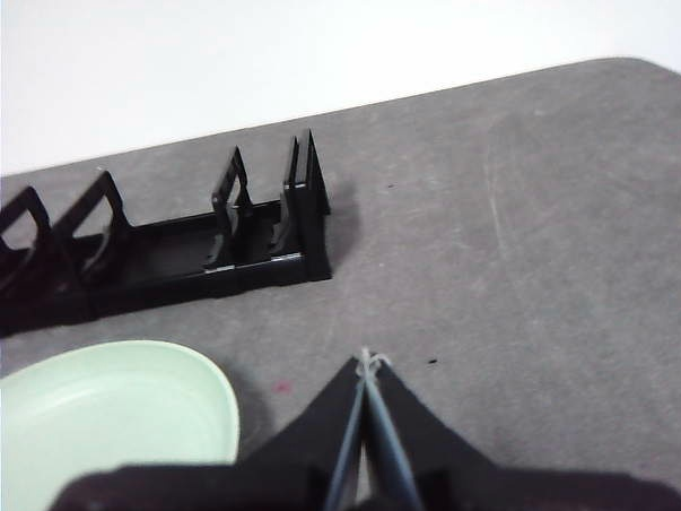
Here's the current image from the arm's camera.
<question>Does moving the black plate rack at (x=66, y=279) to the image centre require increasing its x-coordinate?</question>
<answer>yes</answer>
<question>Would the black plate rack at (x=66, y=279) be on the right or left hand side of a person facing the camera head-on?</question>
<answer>right</answer>
